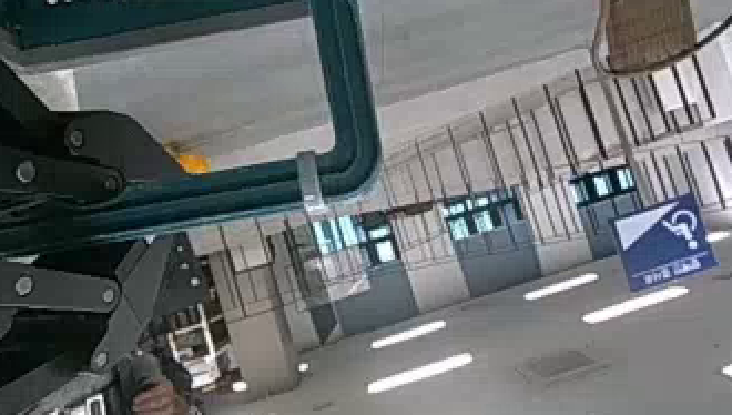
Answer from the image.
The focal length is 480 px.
Between the point at x=635, y=249 and the point at x=602, y=123, which is at greater depth?
Answer:
The point at x=602, y=123 is further.
the depth at the point at x=633, y=21?
Answer:
Somewhere near 1.73 meters.
If you measured from the camera, would the point at x=644, y=38 or the point at x=688, y=256 be closer?
Answer:
The point at x=644, y=38 is closer.
Estimate the camera's range to the point at x=655, y=45.
Answer:
Approximately 1.75 meters.
If I drew a straight line from the point at x=602, y=123 to the point at x=187, y=333, how long would it be?
Answer:
approx 5.66 meters
Estimate depth: the point at x=187, y=333.
Answer:
Roughly 6.51 meters.
